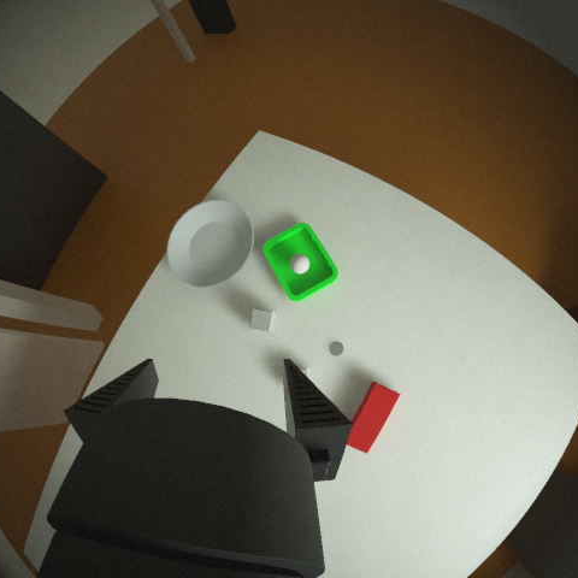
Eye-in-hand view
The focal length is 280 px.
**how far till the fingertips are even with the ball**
roughly 287 millimetres

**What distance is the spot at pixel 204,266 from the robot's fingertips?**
roughly 367 millimetres

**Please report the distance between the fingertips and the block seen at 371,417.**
roughly 313 millimetres

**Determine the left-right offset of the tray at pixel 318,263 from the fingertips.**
right by 117 millimetres

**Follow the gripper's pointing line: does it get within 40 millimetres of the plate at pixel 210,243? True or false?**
false

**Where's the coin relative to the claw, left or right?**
right

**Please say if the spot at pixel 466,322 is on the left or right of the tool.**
right

